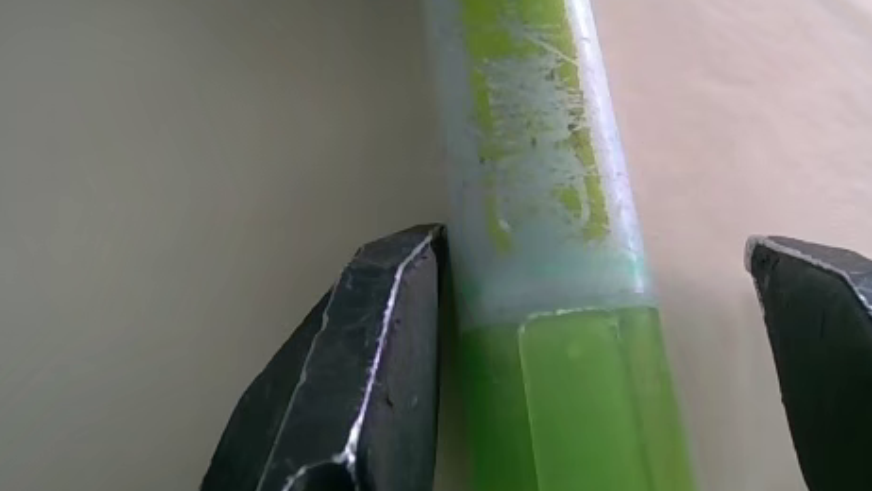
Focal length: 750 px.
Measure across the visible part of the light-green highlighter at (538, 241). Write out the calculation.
Physical size: about 2.5 cm
Edge pixels: (452, 258), (637, 222)
Size in pixels = sqrt((637 - 452)^2 + (258 - 222)^2) = 188 px
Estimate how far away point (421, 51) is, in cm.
12.4
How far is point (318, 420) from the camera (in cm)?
6.2
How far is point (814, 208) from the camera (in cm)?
11.7
